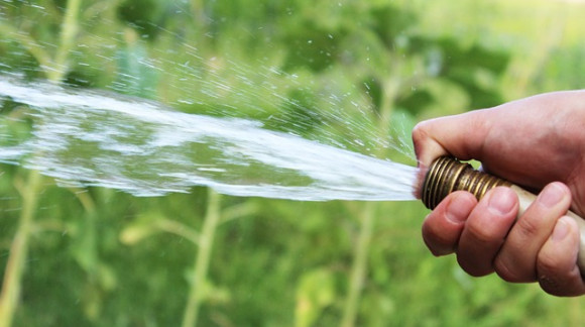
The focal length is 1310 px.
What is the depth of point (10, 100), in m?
0.744
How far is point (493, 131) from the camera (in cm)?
64.7
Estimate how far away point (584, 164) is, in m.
0.651
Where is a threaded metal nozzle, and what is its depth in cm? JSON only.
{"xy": [455, 181], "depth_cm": 59.5}
